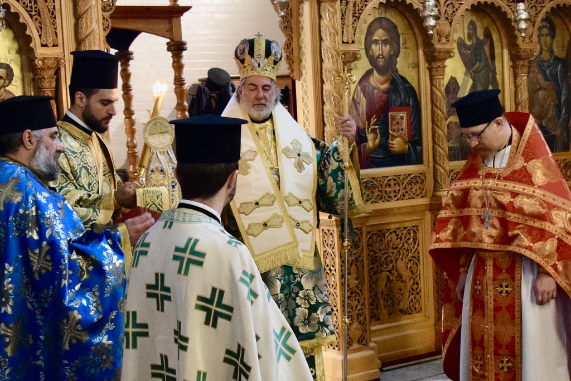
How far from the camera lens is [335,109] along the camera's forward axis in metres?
5.36

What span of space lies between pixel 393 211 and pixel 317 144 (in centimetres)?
158

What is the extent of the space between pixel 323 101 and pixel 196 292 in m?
3.29

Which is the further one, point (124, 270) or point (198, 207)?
point (124, 270)

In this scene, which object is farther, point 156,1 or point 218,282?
point 156,1

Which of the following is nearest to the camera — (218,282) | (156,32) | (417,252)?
(218,282)

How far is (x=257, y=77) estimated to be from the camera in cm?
418

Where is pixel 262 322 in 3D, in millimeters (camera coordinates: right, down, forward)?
(-70, 407, 2377)

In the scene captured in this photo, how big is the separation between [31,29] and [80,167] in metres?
1.03

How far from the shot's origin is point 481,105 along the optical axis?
4.17 metres

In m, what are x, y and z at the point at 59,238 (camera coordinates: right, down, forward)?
(-0.95, 0.20, 3.23)

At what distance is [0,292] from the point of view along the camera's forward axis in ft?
10.5

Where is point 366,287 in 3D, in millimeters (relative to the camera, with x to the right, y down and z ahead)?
(585, 701, 5586)

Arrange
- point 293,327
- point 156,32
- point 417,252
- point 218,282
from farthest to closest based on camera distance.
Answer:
1. point 156,32
2. point 417,252
3. point 293,327
4. point 218,282

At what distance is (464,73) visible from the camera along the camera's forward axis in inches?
247

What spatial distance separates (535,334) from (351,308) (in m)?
1.58

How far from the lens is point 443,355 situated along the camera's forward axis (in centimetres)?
473

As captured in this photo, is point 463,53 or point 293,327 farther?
point 463,53

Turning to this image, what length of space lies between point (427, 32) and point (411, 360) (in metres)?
2.52

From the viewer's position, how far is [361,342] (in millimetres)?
5562

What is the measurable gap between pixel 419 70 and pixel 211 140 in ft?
12.6

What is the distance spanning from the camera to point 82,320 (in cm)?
329

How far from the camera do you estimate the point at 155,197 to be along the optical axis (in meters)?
3.41
